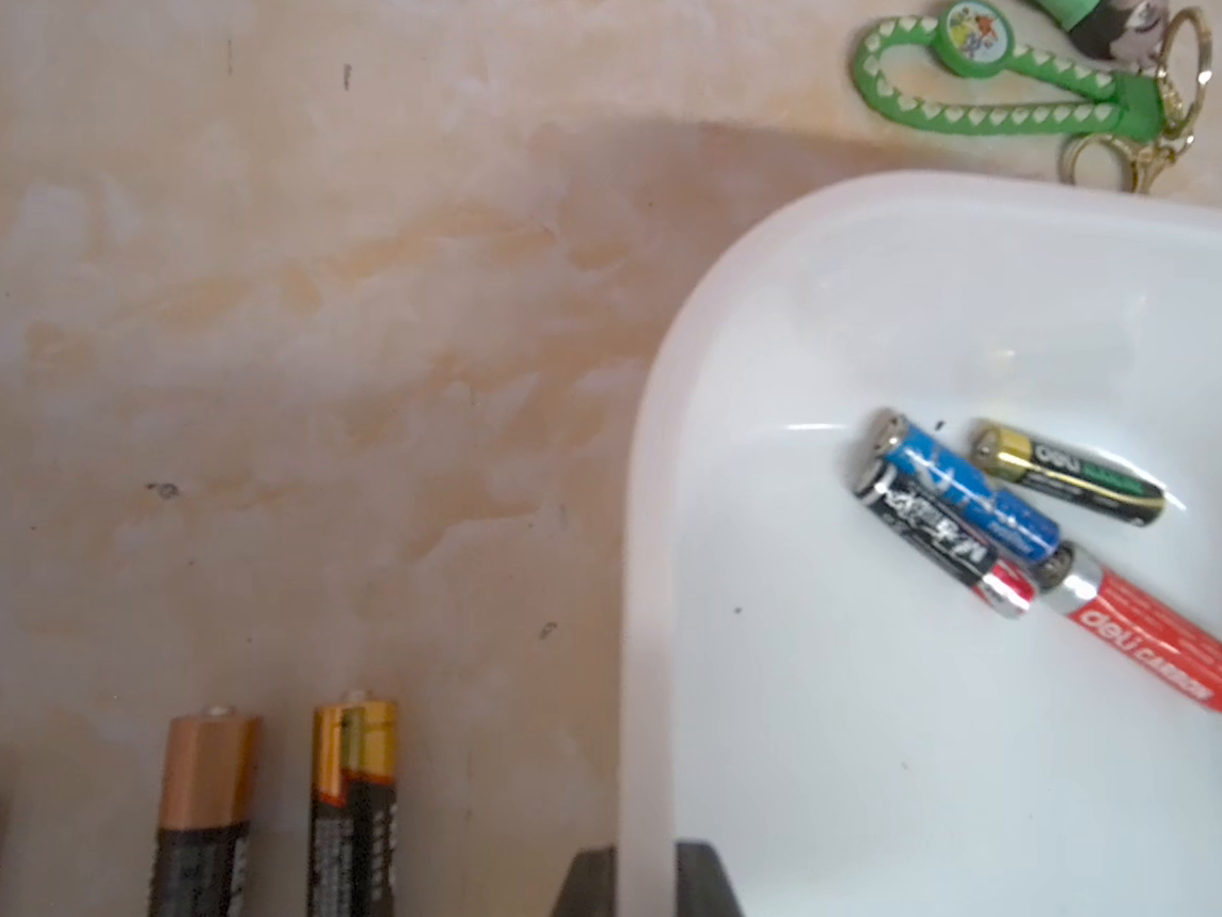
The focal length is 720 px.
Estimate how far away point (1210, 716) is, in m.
0.164
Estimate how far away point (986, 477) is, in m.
0.159
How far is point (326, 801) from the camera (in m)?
0.121
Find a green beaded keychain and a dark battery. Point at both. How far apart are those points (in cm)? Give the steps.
Green beaded keychain: at (1129, 116), depth ~ 19.9 cm
Dark battery: at (353, 815), depth ~ 12.0 cm
Offset across the image ~ 23.5 cm
Depth offset = 19.9 - 12.0 = 7.9 cm
Straight-line distance = sqrt(offset across the image**2 + depth offset**2) = sqrt(23.5**2 + 7.9**2) = 24.8 cm
